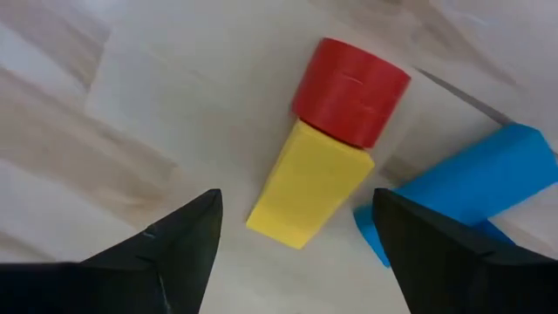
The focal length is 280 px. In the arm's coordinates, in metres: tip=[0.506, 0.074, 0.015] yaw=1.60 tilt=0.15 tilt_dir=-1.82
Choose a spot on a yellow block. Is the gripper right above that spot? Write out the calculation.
Yellow block: at (307, 185)
Spot straight below the gripper: (306, 200)
Gap right in the picture ~ 0.000 m
Gap up in the picture ~ 0.007 m
Picture right, in the arm's axes = (cos(yaw), sin(yaw)) = (cos(1.60), sin(1.60)) = (-0.029, 1.000)
Picture up, in the arm's axes = (-sin(yaw), cos(yaw)) = (-1.000, -0.029)
Move = gap right * picture right + gap up * picture up = 0.000 * (-0.029, 1.000) + 0.007 * (-1.000, -0.029) = (-0.007, 0.000) m
New position = tip + move = (0.506, 0.074) + (-0.007, 0.000) = (0.499, 0.074) m
Length of the move = sqrt((-0.007)**2 + 0.000**2) = 0.007 m
Lined up (within 0.02 m)? 0.007 < 0.02, so yes
